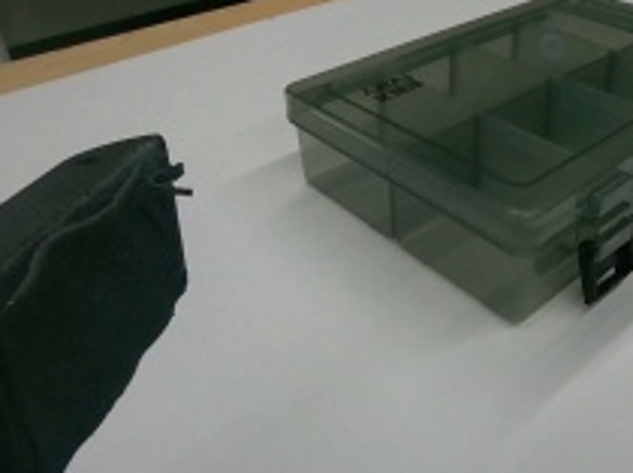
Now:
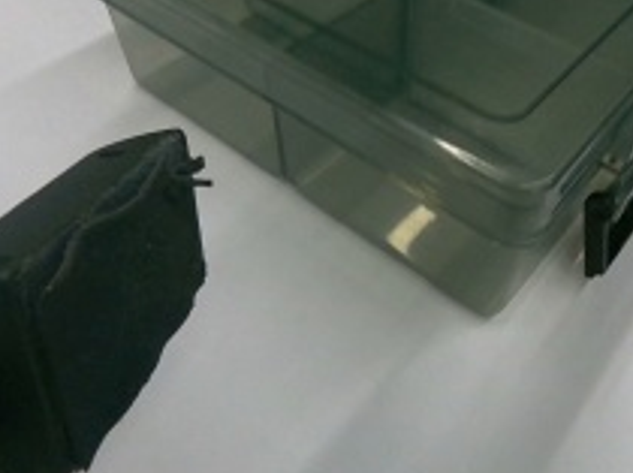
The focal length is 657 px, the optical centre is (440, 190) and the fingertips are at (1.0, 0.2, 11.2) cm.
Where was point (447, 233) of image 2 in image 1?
[495, 266]
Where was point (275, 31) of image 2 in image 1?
[398, 140]
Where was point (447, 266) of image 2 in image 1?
[493, 291]
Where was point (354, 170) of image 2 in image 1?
[446, 232]
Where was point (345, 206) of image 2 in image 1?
[433, 255]
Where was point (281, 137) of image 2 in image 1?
[395, 209]
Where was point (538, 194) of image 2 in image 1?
[531, 220]
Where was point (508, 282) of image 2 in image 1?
[525, 296]
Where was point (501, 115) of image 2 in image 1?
[516, 183]
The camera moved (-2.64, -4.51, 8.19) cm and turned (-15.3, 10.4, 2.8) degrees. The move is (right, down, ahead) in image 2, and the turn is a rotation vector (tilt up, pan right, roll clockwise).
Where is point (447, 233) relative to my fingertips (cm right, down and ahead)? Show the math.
Match in image 1: (495, 266)
Lens distortion: small
Without the rotation = (495, 266) rotated by (15.3, -10.4, -2.8) degrees = (374, 89)
Disparity in y = 89 - 233 = -144 px
Pixels from centre = 89 - 190 = -101 px
Depth = (focal length * move down - pixels from centre * move ahead) / disparity = (657 * (-4.51) - (-101) * 8.19) / (-144) = (-2963.07 - (-827.19)) / (-144) = -2135.88 / (-144) = 14.8 cm
Right of the camera = (x - centre x) * depth / focal length = (447 - 440) * 14.8 / 657 = 0.2 cm
Down from the camera = (y - centre y) * depth / focal length = (233 - 190) * 14.8 / 657 = 1.0 cm
Offset = (right, down, depth) - fingertips = (0.2, 1.0, 14.8) - (1.0, 0.2, 11.2) = (-0.8, 0.8, 3.6) cm
Is that point where the fingertips would close? no
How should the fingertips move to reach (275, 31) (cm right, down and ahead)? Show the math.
Match in image 1: (398, 140)
Lens distortion: small
Without the rotation = (398, 140) rotated by (15.3, -10.4, -2.8) degrees = (261, -44)
Disparity in y = -44 - 31 = -75 px
Pixels from centre = -44 - 190 = -234 px
Depth = (focal length * move down - pixels from centre * move ahead) / disparity = (657 * (-4.51) - (-234) * 8.19) / (-75) = (-2963.07 - (-1916.46)) / (-75) = -1046.61 / (-75) = 14.0 cm
Right of the camera = (x - centre x) * depth / focal length = (275 - 440) * 14.0 / 657 = -3.5 cm
Down from the camera = (y - centre y) * depth / focal length = (31 - 190) * 14.0 / 657 = -3.4 cm
Offset = (right, down, depth) - fingertips = (-3.5, -3.4, 14.0) - (1.0, 0.2, 11.2) = (-4.5, -3.6, 2.8) cm
Is that point where the fingertips would close? no
